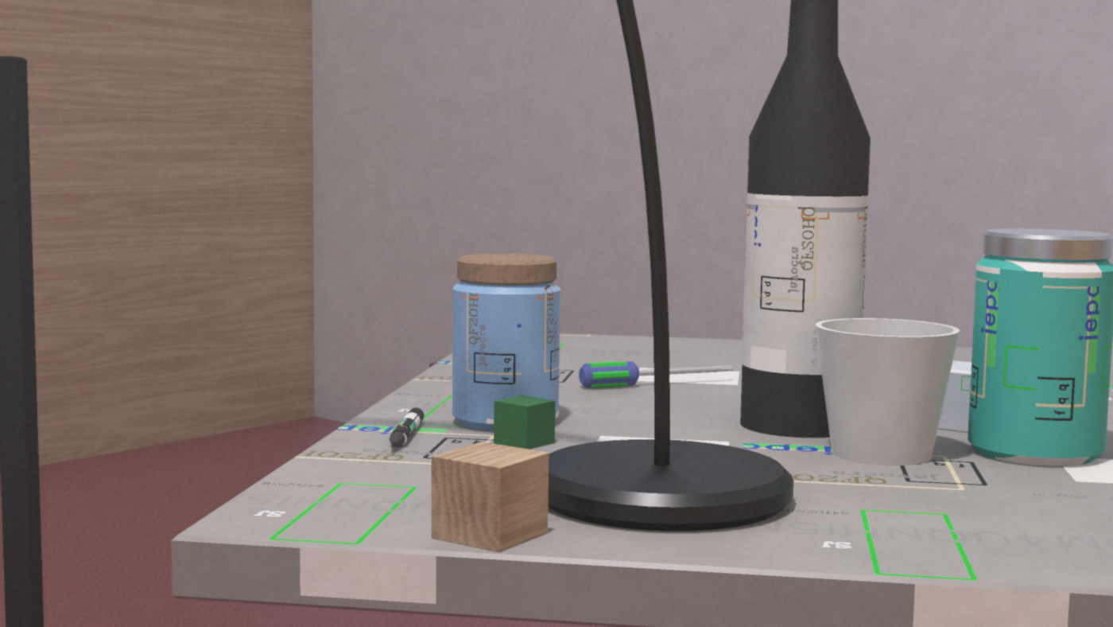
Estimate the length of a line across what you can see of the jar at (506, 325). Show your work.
Actual size: about 8.9 cm
Opposite edges: (506, 254), (506, 398)
Size in pixels = 398 - 254 = 144 px
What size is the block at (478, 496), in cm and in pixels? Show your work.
Actual size: about 5.4 cm
Opposite edges: (432, 496), (548, 497)
Size in pixels = sqrt((548 - 432)^2 + (497 - 496)^2) = 116 px
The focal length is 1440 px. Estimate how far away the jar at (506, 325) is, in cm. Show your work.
Depth = focal length * actual size / size in pixels = 1440 * 8.9 / 144 = 89.0 cm
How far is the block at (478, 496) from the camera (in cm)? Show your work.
Depth = focal length * actual size / size in pixels = 1440 * 5.4 / 116 = 67.0 cm
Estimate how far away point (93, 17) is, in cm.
389.1
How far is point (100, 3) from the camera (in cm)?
390.3
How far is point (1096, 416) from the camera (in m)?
0.826
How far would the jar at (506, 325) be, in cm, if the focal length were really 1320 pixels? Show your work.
Depth = focal length * actual size / size in pixels = 1320 * 8.9 / 144 = 81.6 cm
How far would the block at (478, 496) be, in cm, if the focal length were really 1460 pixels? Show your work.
Depth = focal length * actual size / size in pixels = 1460 * 5.4 / 116 = 68.0 cm
